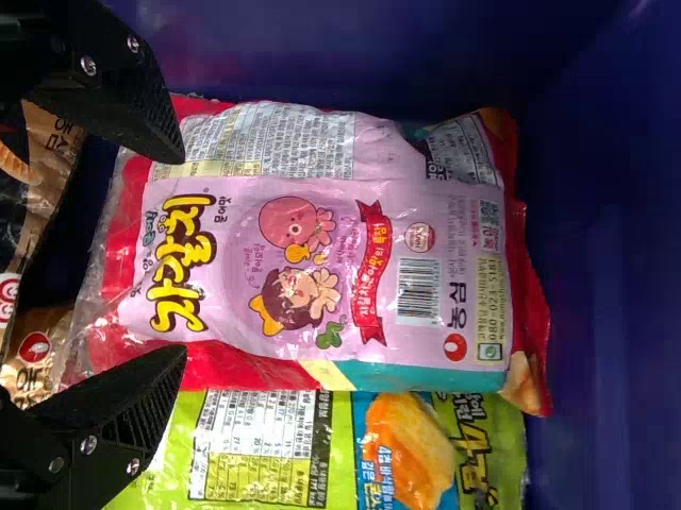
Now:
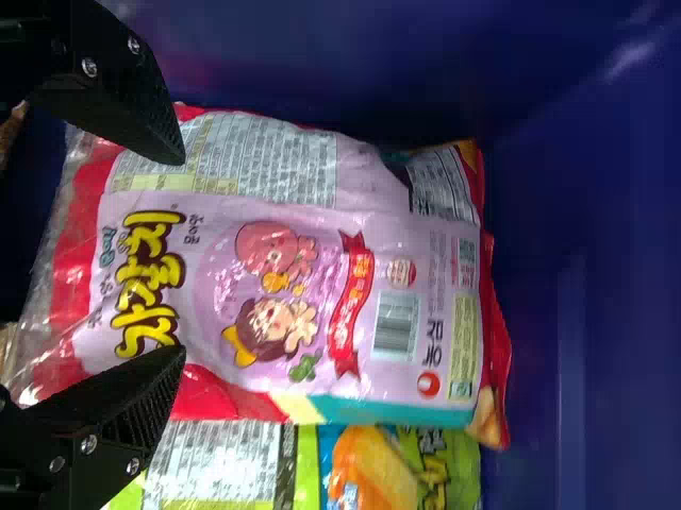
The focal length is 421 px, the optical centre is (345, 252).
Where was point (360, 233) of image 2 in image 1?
[377, 201]
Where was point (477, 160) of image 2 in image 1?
[504, 126]
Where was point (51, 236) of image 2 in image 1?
[105, 221]
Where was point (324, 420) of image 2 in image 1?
[353, 386]
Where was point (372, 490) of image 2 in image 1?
[407, 453]
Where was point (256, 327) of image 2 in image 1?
[282, 296]
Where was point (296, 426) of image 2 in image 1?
[330, 391]
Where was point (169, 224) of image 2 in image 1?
[202, 206]
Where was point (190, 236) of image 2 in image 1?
[220, 215]
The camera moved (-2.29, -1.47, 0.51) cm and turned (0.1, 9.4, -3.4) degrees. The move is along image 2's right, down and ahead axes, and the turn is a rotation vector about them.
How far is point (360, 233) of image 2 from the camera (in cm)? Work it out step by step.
In image 1: (377, 201)
Lens distortion: small
With the camera's turn undone = (377, 201) rotated by (-0.1, -9.4, 3.4) degrees = (311, 202)
Disparity in x = 311 − 360 = -49 px
Pixels from centre = 311 − 345 = -34 px
Depth = (focal length × move right − pixels from centre × move ahead) ÷ disparity = (421 × (-2.29) − (-34) × 0.51) ÷ (-49) = (-964.09 − (-17.34)) ÷ (-49) = -946.75 ÷ (-49) = 19.3 cm
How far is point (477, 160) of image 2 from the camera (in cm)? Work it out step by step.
In image 1: (504, 126)
Lens distortion: small
With the camera's turn undone = (504, 126) rotated by (-0.1, -9.4, 3.4) degrees = (436, 140)
Disparity in x = 436 − 477 = -41 px
Pixels from centre = 436 − 345 = 91 px
Depth = (focal length × move right − pixels from centre × move ahead) ÷ disparity = (421 × (-2.29) − 91 × 0.51) ÷ (-41) = (-964.09 − 46.41) ÷ (-41) = -1010.5 ÷ (-41) = 24.6 cm
